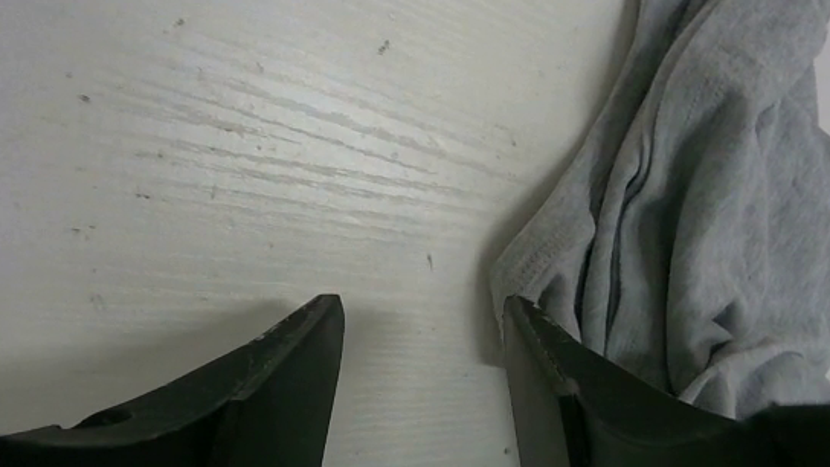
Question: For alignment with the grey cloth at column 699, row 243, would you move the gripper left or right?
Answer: right

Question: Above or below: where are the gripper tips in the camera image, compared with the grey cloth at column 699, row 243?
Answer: below

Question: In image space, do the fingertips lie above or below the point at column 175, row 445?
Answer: above

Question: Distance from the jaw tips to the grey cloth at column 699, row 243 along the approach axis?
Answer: 55 millimetres

